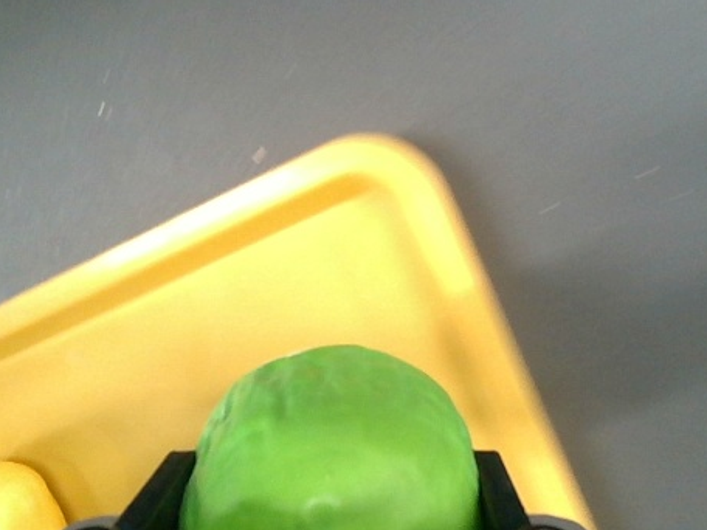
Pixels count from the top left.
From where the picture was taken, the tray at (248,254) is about 29 cm away.
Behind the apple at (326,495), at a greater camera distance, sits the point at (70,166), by 19 cm.
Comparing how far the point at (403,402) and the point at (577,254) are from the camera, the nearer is the point at (403,402).
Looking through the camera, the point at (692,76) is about 25 cm away.
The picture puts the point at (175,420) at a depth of 31 cm.
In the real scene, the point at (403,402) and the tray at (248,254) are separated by 17 cm, point to point.
